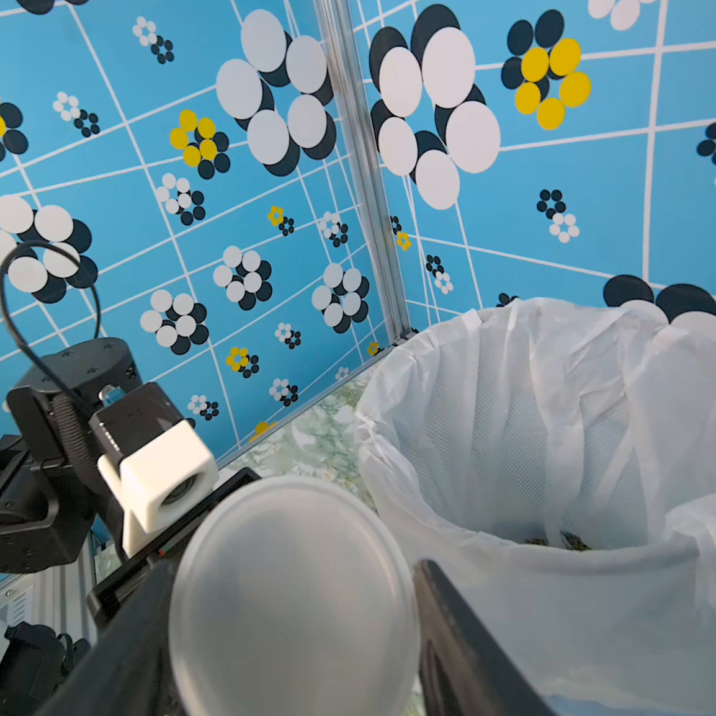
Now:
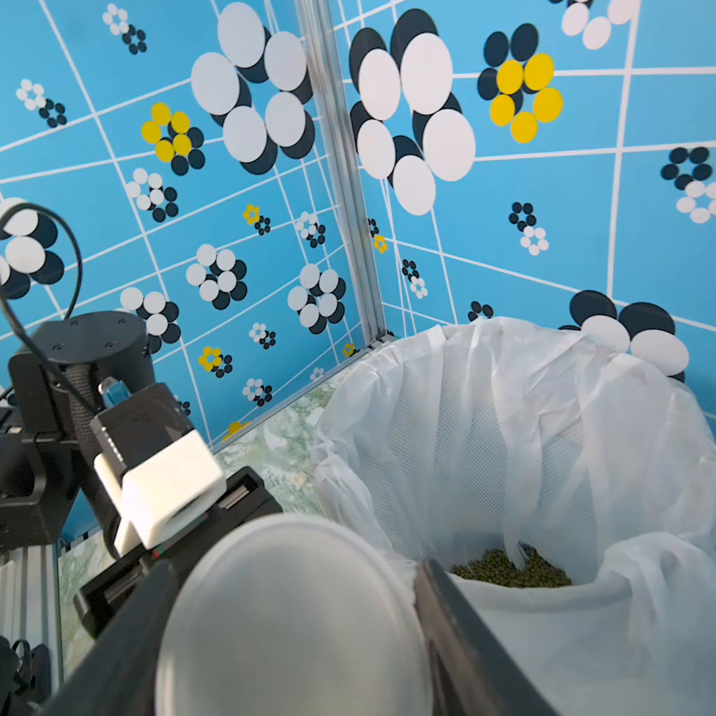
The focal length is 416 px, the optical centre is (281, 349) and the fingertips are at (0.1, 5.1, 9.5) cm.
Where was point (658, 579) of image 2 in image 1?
out of view
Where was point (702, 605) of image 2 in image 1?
out of view
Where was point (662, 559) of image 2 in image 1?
out of view
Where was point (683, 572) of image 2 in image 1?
out of view
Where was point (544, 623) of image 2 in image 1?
[606, 586]
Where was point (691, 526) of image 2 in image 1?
out of view
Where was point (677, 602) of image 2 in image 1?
out of view
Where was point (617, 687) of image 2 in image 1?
[686, 651]
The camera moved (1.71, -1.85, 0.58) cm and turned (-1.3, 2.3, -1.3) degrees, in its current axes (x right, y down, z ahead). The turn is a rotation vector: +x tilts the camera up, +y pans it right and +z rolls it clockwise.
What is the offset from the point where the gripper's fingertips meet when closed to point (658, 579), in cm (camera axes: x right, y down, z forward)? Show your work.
Match in image 1: out of view, so can't triangulate
Depth by eye ≈ 18.6 cm
Right of the camera ≈ 16.8 cm
Down from the camera ≈ 9.7 cm
From the fingertips = (right, down, depth) − fingertips = (16.8, 9.7, 18.6) − (0.1, 5.1, 9.5) = (16.7, 4.6, 9.1) cm
Is that point where the fingertips would close? no
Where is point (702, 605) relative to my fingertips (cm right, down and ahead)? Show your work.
Match in image 1: out of view, so can't triangulate
Depth by eye ≈ 18.3 cm
Right of the camera ≈ 18.5 cm
Down from the camera ≈ 10.6 cm
From the fingertips = (right, down, depth) − fingertips = (18.5, 10.6, 18.3) − (0.1, 5.1, 9.5) = (18.4, 5.5, 8.8) cm
Is that point where the fingertips would close? no
